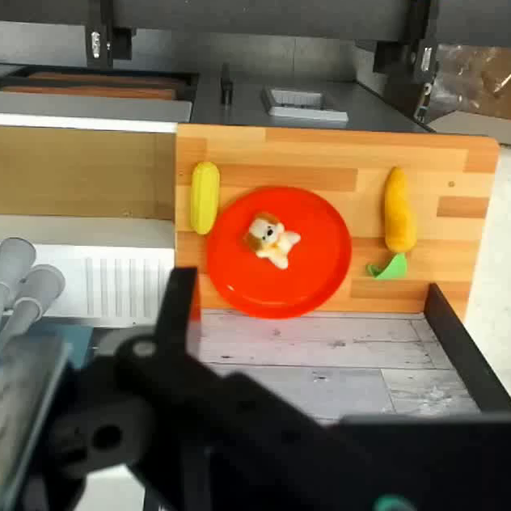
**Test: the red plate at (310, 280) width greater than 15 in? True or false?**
false

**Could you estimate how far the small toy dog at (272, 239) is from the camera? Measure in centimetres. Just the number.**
68.7

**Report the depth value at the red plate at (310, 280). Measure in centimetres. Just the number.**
73.5

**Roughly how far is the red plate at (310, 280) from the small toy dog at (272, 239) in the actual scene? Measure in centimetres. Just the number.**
8.6

